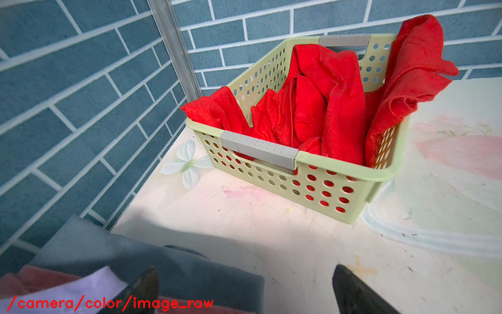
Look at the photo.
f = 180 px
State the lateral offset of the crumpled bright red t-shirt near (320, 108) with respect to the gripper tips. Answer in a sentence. The lateral shift required before the jaws line up with the crumpled bright red t-shirt near (320, 108) is 0.103 m right.
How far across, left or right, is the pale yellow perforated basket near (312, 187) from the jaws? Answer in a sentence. Lining my fingers up with the pale yellow perforated basket near (312, 187) takes a sideways move of 0.067 m right.
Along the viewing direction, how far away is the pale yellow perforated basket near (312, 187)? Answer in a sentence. The z-distance from the camera to the pale yellow perforated basket near (312, 187) is 0.171 m.
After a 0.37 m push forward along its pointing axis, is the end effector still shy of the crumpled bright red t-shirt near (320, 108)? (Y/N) N
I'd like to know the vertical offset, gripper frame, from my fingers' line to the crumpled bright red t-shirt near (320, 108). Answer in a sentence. In the tool frame, the up-or-down offset from the tool line to the crumpled bright red t-shirt near (320, 108) is 0.048 m up.
